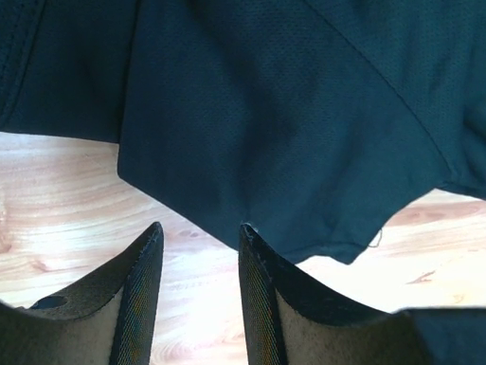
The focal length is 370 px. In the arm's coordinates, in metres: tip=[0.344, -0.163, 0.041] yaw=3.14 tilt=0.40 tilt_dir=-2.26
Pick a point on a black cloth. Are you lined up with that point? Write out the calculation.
Black cloth: pixel (294, 96)
Spot straight below the gripper: (186, 203)
Gap right in the picture ≈ 0.040 m
Gap up in the picture ≈ 0.051 m
Picture right, in the arm's axes = (cos(yaw), sin(yaw)) = (cos(3.14), sin(3.14)) = (-1.000, 0.002)
Picture up, in the arm's axes = (-sin(yaw), cos(yaw)) = (-0.002, -1.000)
Move = gap right × picture right + gap up × picture up = 0.040 × (-1.000, 0.002) + 0.051 × (-0.002, -1.000) = (-0.040, -0.051) m
New position = tip + move = (0.344, -0.163) + (-0.040, -0.051) = (0.304, -0.214) m
Length of the move = √((-0.040)² + (-0.051)²) = 0.065 m
Lined up (within 0.02 m)? 0.065 ≥ 0.02, so no
